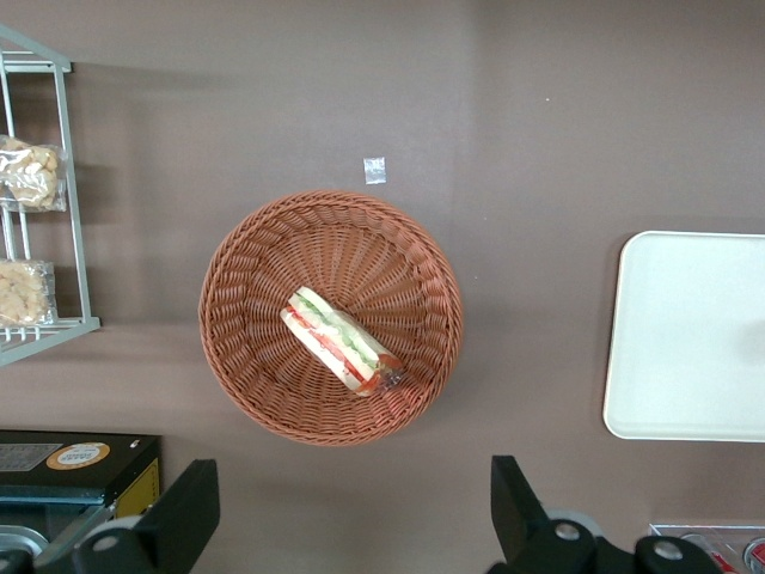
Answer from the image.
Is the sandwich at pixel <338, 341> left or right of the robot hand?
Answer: left
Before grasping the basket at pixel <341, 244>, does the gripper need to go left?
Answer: yes
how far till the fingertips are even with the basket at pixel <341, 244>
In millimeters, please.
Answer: 399 millimeters
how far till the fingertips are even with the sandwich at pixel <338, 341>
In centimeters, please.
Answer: 31.8 centimeters
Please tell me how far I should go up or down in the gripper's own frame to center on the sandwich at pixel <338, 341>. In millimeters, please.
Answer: 50 millimeters down
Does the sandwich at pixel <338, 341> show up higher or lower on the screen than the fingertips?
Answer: higher
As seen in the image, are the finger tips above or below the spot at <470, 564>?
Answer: above
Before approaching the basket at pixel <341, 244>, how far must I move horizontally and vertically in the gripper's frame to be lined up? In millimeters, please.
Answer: 39 millimeters left, then 45 millimeters up
